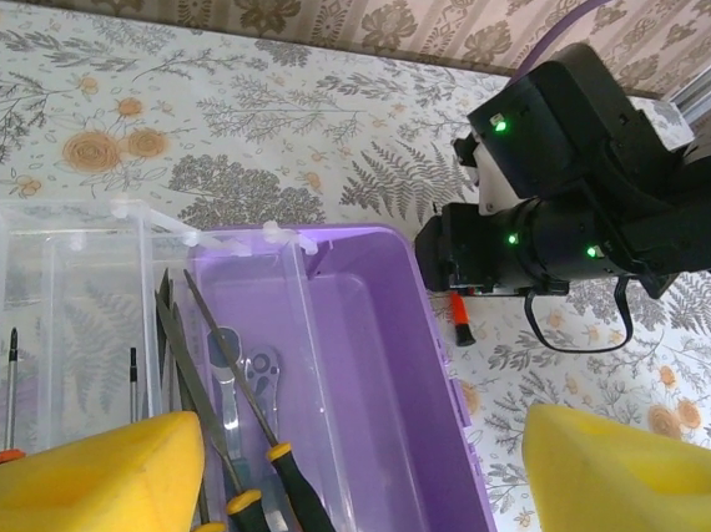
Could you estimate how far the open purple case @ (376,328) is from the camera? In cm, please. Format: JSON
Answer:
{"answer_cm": 39.1}
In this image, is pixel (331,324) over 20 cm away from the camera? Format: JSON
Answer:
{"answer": true}
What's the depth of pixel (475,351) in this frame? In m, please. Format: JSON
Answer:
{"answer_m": 0.422}
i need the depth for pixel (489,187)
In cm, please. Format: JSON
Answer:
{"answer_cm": 35.0}
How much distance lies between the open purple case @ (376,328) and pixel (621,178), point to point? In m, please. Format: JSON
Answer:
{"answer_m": 0.215}
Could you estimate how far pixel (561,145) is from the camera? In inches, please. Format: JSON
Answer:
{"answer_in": 9.7}
